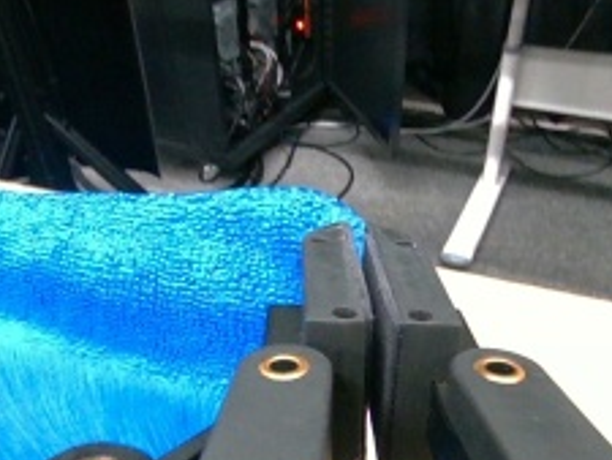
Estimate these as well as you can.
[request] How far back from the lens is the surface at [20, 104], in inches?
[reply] ~54 inches
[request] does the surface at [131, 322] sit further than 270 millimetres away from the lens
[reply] No
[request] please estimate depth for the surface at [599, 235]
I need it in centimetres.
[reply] ~141 centimetres
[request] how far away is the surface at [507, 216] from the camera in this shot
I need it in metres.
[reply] ~1.49 metres
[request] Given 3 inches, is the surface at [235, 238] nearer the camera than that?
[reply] No
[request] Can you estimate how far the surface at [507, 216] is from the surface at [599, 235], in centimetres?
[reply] ~22 centimetres
